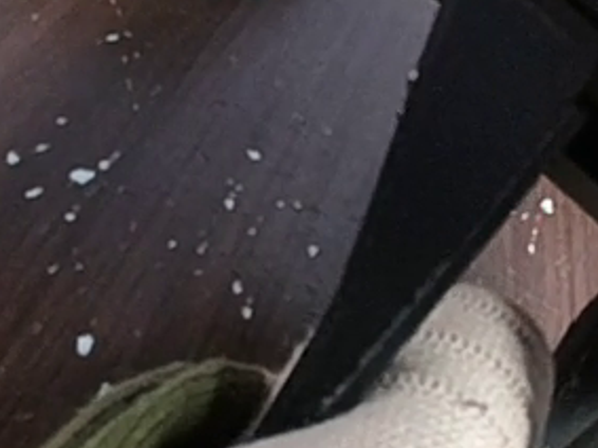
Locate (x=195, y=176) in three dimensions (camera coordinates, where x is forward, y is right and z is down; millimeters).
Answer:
(161, -24, -11)

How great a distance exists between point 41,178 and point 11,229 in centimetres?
1.5

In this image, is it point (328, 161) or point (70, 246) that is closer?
point (70, 246)

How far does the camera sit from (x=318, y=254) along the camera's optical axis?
0.533 ft

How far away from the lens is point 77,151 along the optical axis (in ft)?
0.494

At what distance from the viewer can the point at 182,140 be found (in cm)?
16.5

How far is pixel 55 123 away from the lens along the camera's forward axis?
0.152 meters

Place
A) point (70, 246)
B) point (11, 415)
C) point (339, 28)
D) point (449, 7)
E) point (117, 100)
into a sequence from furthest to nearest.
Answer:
point (339, 28) → point (117, 100) → point (70, 246) → point (11, 415) → point (449, 7)

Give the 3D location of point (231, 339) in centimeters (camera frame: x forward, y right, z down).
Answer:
(13.8, -1.3, 2.3)

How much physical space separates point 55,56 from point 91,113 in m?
0.021

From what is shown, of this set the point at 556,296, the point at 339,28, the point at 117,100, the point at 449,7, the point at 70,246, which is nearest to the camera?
the point at 449,7

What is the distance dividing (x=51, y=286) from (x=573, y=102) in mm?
97

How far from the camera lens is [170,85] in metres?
0.176

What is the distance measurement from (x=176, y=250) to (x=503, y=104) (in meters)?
0.086

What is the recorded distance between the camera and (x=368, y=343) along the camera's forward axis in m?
0.088

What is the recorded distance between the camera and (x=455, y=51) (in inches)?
3.09

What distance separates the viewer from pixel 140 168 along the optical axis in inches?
6.11

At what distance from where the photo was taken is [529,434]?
0.089m

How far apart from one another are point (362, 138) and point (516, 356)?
4.28 inches

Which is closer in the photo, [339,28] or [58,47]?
[58,47]

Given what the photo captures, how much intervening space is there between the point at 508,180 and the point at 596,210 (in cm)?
5.5

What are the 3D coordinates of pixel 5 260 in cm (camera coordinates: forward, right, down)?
(12.7, -5.6, 0.6)
